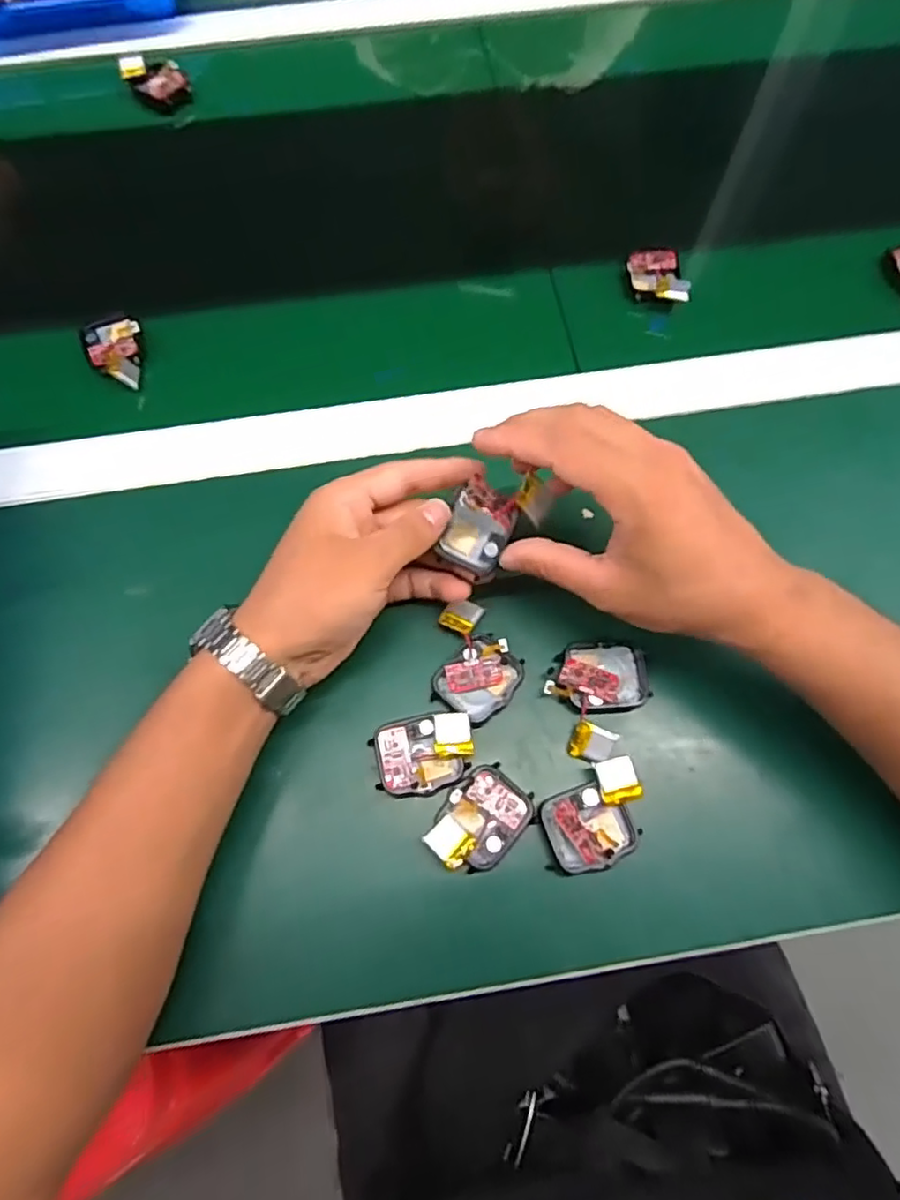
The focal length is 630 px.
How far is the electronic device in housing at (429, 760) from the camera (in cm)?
32.2
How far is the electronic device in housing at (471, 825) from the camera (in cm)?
31.1
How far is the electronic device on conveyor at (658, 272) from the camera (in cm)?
44.1
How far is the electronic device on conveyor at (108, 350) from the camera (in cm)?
42.2
